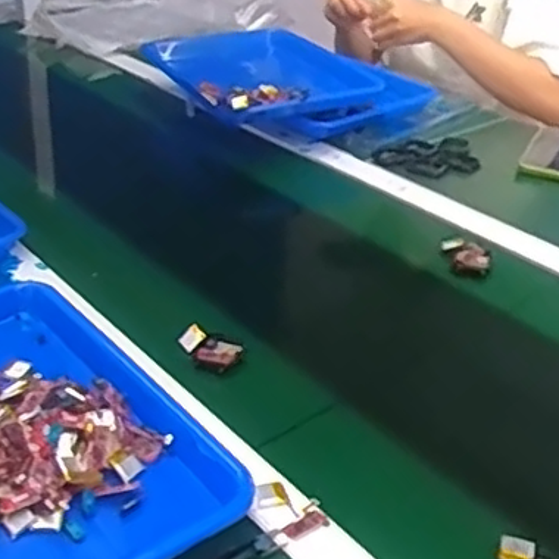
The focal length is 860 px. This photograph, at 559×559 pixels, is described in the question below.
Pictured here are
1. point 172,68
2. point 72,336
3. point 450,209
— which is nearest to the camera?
point 72,336

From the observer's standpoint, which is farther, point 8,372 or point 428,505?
point 8,372

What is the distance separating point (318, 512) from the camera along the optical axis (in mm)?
578

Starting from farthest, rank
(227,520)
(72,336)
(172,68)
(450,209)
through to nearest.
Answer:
(172,68)
(450,209)
(72,336)
(227,520)

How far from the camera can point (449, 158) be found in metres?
1.06

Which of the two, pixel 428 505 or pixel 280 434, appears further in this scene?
pixel 280 434

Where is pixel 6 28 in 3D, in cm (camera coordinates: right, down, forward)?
(-52.5, -48.3, 159.4)

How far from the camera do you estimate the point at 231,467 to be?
1.895 ft

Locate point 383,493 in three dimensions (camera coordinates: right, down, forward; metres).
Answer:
(0.070, 0.145, 0.601)

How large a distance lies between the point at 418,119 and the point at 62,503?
801 millimetres

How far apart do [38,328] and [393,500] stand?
0.33m

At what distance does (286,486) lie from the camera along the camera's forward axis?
1.952ft

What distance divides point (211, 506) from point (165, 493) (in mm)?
41

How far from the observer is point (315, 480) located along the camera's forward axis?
0.61m

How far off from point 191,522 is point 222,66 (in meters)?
0.93

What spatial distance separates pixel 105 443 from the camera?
1.883ft

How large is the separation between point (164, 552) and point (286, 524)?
0.303ft

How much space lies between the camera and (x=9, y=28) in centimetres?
157.5

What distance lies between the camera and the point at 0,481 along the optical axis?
0.56 m

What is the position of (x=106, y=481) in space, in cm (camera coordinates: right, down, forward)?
(-11.7, 13.6, 57.9)

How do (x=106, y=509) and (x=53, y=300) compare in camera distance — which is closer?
(x=106, y=509)

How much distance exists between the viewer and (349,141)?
3.593 ft

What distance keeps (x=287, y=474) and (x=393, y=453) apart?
77 mm
